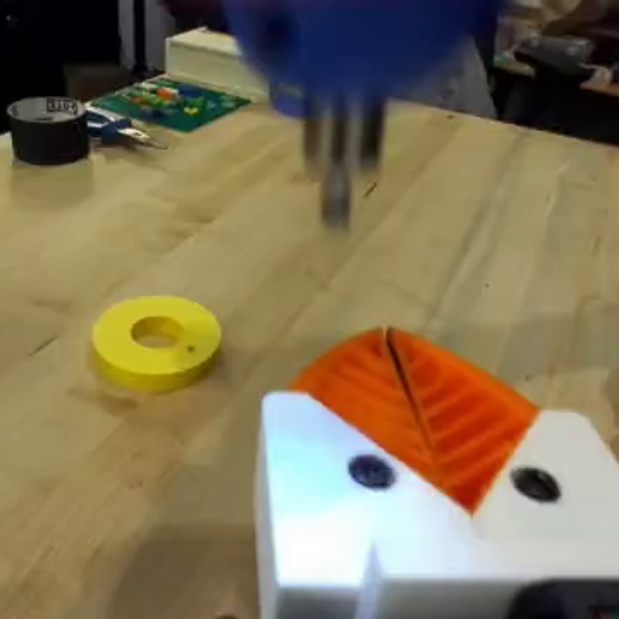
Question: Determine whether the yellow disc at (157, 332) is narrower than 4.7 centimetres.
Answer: No.

